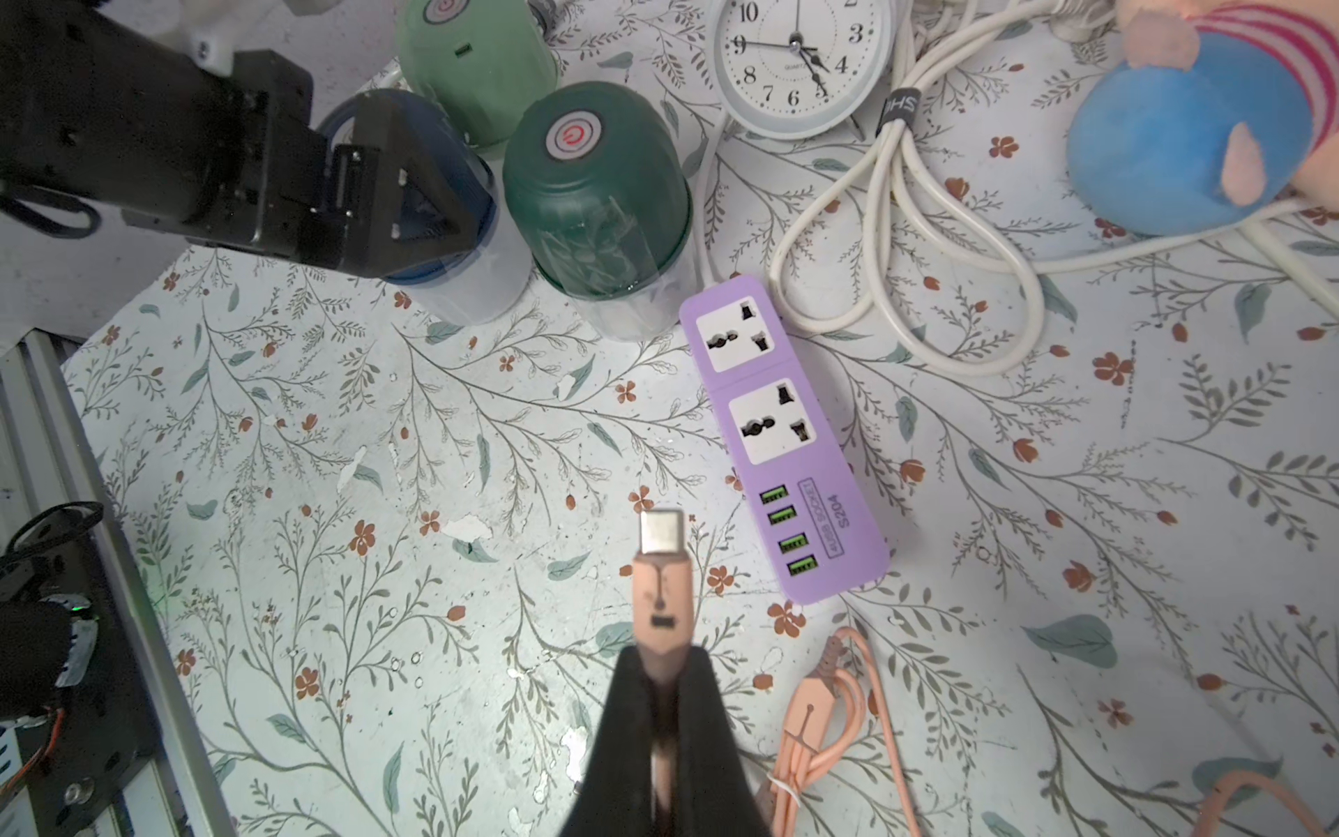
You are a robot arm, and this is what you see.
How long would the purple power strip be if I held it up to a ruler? 157 mm
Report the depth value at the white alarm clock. 271 mm
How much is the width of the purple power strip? 48 mm
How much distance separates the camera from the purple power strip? 210 mm
